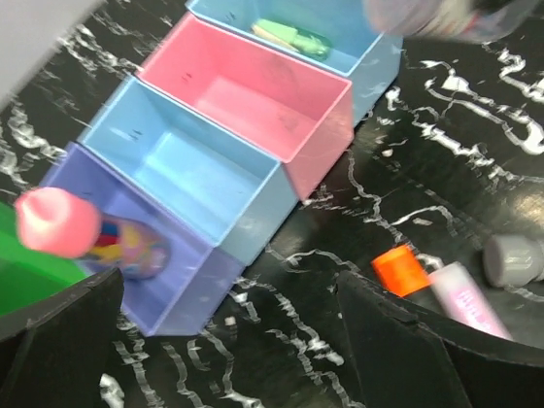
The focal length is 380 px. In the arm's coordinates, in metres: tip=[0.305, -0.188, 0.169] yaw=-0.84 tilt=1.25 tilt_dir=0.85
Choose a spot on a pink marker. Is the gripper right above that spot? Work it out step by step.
Pink marker: pixel (457, 289)
Going straight down, the gripper lands at: (298, 329)
Gap right in the picture ≈ 0.110 m
Gap up in the picture ≈ 0.021 m
Picture right, in the arm's axes = (cos(yaw), sin(yaw)) = (cos(-0.84), sin(-0.84)) = (0.667, -0.745)
Picture up, in the arm's axes = (-sin(yaw), cos(yaw)) = (0.745, 0.667)
Move = gap right × picture right + gap up × picture up = 0.110 × (0.667, -0.745) + 0.021 × (0.745, 0.667) = (0.089, -0.068) m
New position = tip + move = (0.305, -0.188) + (0.089, -0.068) = (0.394, -0.256) m
Length of the move = √(0.089² + (-0.068)²) = 0.112 m
Lined up (within 0.02 m)? 0.112 ≥ 0.02, so no
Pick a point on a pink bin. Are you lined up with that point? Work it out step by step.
Pink bin: pixel (289, 107)
Going straight down, the gripper lands at: (298, 329)
Gap right in the picture ≈ 0.004 m
Gap up in the picture ≈ 0.199 m
Picture right, in the arm's axes = (cos(yaw), sin(yaw)) = (cos(-0.84), sin(-0.84)) = (0.667, -0.745)
Picture up, in the arm's axes = (-sin(yaw), cos(yaw)) = (0.745, 0.667)
Move = gap right × picture right + gap up × picture up = 0.004 × (0.667, -0.745) + 0.199 × (0.745, 0.667) = (0.151, 0.130) m
New position = tip + move = (0.305, -0.188) + (0.151, 0.130) = (0.456, -0.058) m
Length of the move = √(0.151² + 0.130²) = 0.199 m
Lined up (within 0.02 m)? 0.199 ≥ 0.02, so no
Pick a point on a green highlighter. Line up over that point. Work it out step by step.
Green highlighter: pixel (289, 37)
Going straight down, the gripper lands at: (298, 329)
Gap right in the picture ≈ 0.009 m (as if seen from straight overhead; perspective puts the point's pixel left of the landing spot)
Gap up in the picture ≈ 0.268 m
Picture right, in the arm's axes = (cos(yaw), sin(yaw)) = (cos(-0.84), sin(-0.84)) = (0.667, -0.745)
Picture up, in the arm's axes = (-sin(yaw), cos(yaw)) = (0.745, 0.667)
Move = gap right × picture right + gap up × picture up = 0.009 × (0.667, -0.745) + 0.268 × (0.745, 0.667) = (0.206, 0.172) m
New position = tip + move = (0.305, -0.188) + (0.206, 0.172) = (0.511, -0.016) m
Length of the move = √(0.206² + 0.172²) = 0.268 m
Lined up before the move (within 0.02 m)? 0.268 ≥ 0.02, so no
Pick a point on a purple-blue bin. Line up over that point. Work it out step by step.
Purple-blue bin: pixel (89, 180)
Going straight down, the gripper lands at: (298, 329)
Gap right in the picture ≈ -0.179 m
Gap up in the picture ≈ 0.134 m
Picture right, in the arm's axes = (cos(yaw), sin(yaw)) = (cos(-0.84), sin(-0.84)) = (0.667, -0.745)
Picture up, in the arm's axes = (-sin(yaw), cos(yaw)) = (0.745, 0.667)
Move = gap right × picture right + gap up × picture up = -0.179 × (0.667, -0.745) + 0.134 × (0.745, 0.667) = (-0.020, 0.223) m
New position = tip + move = (0.305, -0.188) + (-0.020, 0.223) = (0.285, 0.035) m
Length of the move = √((-0.020)² + 0.223²) = 0.224 m
Lined up before the move (within 0.02 m)? 0.224 ≥ 0.02, so no
